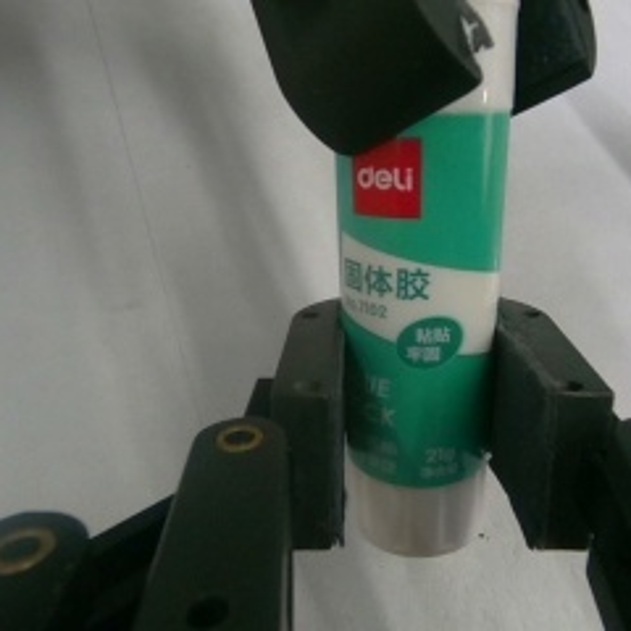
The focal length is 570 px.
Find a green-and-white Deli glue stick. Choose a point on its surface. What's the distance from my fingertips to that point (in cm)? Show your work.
Where the fingertips would meet: at (409, 347), depth ≈ 11.2 cm
Green-and-white Deli glue stick: at (421, 187), depth ≈ 7.7 cm
Ahead = object depth − fingertip depth = 7.7 − 11.2 = -3.5 cm
Right of the fingertips ≈ -0.1 cm
Down from the fingertips ≈ -2.3 cm
Total distance = √(ahead² + right² + down²) = √((-3.5)² + (-0.1)² + (-2.3)²) = 4.2 cm
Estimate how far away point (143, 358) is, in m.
0.140
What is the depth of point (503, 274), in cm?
17.5
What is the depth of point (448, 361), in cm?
8.5
